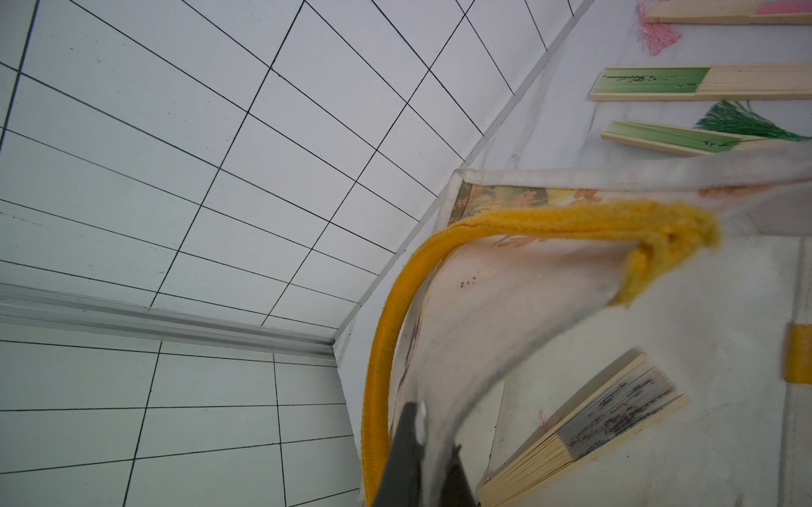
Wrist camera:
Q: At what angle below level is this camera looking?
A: about 40 deg
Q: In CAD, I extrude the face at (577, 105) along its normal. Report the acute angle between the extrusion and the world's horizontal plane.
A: about 90 deg
